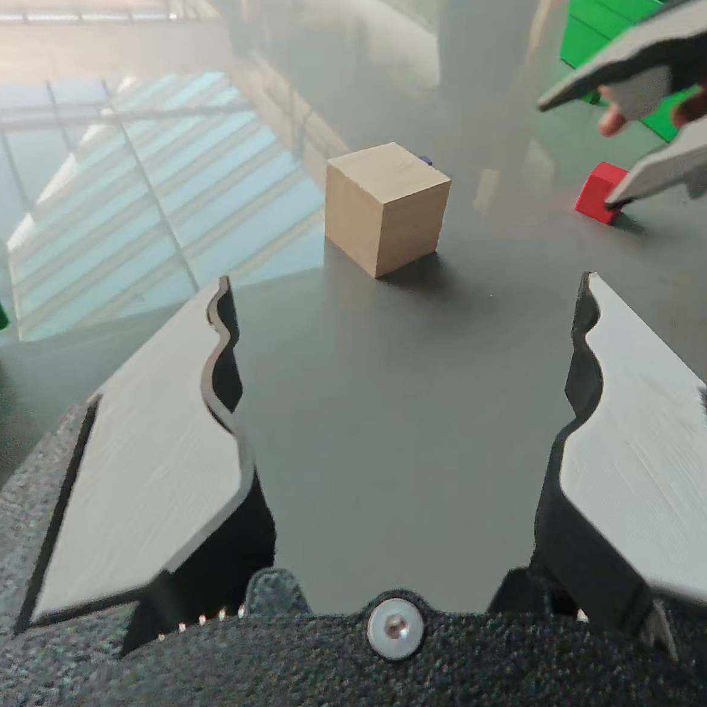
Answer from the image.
Looking at this photo, what's the depth of pixel (156, 144) (centimeters)? Use a full sentence.
Pixel (156, 144) lies at roughly 35.8cm from the camera.
Camera-to-pixel (351, 599) range (centimeters)? Use a full sentence.
The range from the camera to pixel (351, 599) is 17.1cm.
So how far away from us is pixel (26, 577) in this picture (centimeters)? Use a full sentence.
In this image, the depth of pixel (26, 577) is roughly 6.8cm.
I'd like the distance from the camera to pixel (461, 230). Answer in centimeters. Use a full sentence.
The picture puts pixel (461, 230) at a depth of 31.7cm.
does pixel (523, 185) sit closer to the lens than pixel (147, 609) does
Write 1 for yes and 0 for no.
0
Please report the distance between the lens and pixel (234, 485). Answer in centimeters. Use a full sentence.
From the look of it, pixel (234, 485) is 7.6cm from the camera.
What's the length of the vector from pixel (234, 485) to pixel (147, 609) (centimeters)? Use a full sentence.
As the crow flies, pixel (234, 485) to pixel (147, 609) is 1.8cm.
